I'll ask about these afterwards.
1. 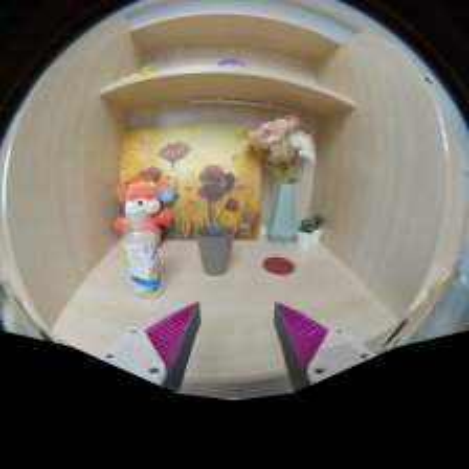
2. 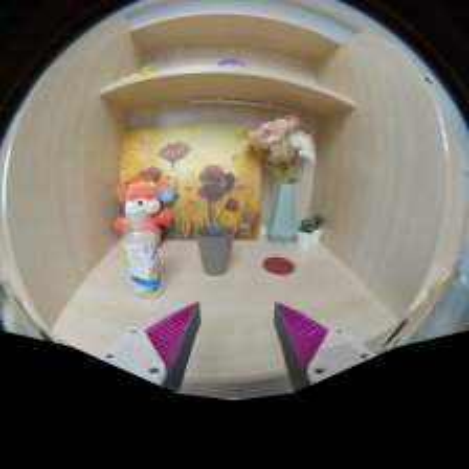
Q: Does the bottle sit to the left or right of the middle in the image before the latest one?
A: left
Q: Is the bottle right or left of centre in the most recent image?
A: left
